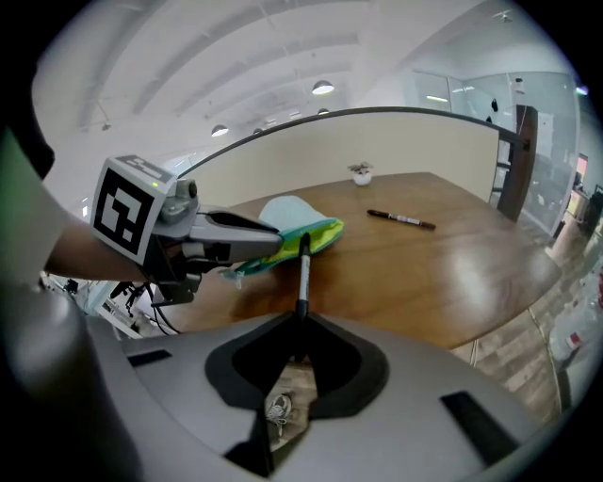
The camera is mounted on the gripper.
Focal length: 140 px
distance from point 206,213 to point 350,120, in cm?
The direct distance between point 206,213 and point 350,120 works out to 57.9 centimeters.
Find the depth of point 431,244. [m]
From where the picture was taken, point 431,244 is about 0.187 meters away.
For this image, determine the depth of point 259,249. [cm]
The range from the camera to point 259,249 is 15.1 centimeters.
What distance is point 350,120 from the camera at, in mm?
Measured from the camera, point 350,120 is 426 millimeters away.
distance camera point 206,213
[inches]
The camera sees point 206,213 at a depth of 5.7 inches.
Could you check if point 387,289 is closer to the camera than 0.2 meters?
Yes
